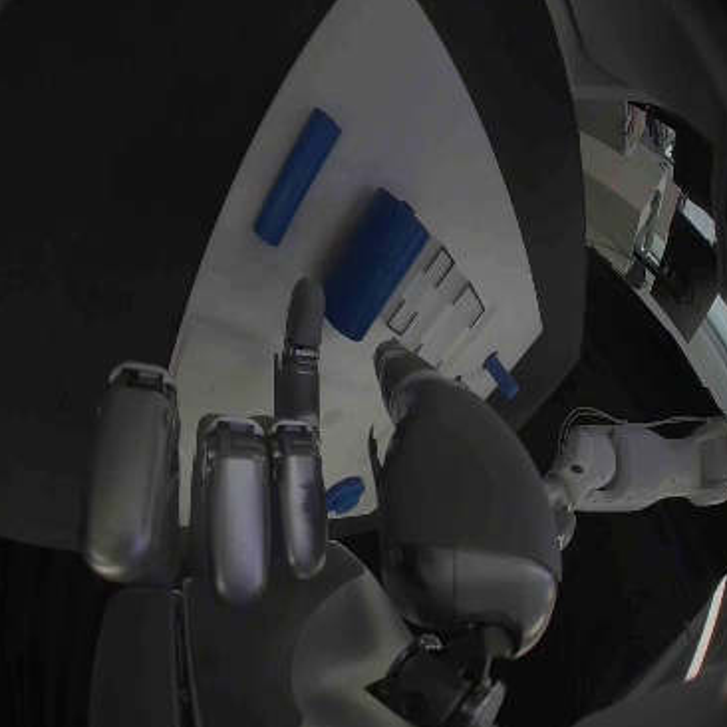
Input: Camera-to-surface at column 463, row 352 range?
Output: 260 mm
Input: Camera-to-surface at column 161, row 354 range?
Output: 129 mm
Input: Camera-to-surface at column 346, row 527 range?
Output: 473 mm
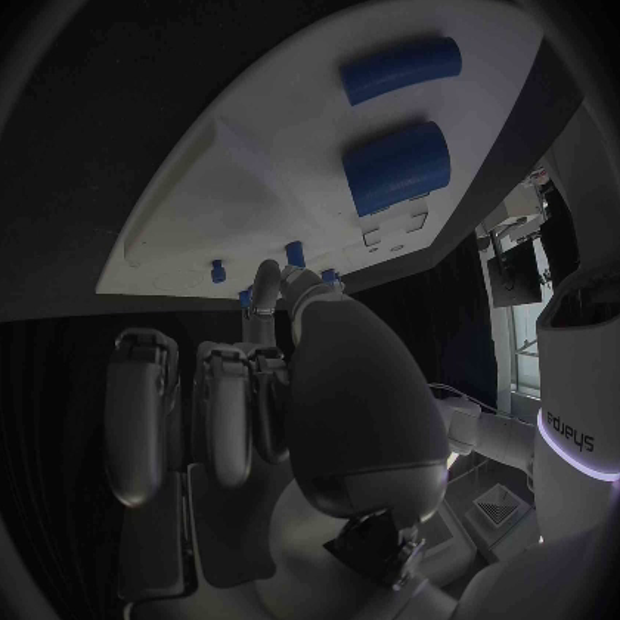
Input: Camera-to-surface at column 427, row 124 range?
Output: 85 mm
Input: Camera-to-surface at column 120, row 281 range?
Output: 147 mm
Input: Camera-to-surface at column 293, row 155 range?
Output: 103 mm
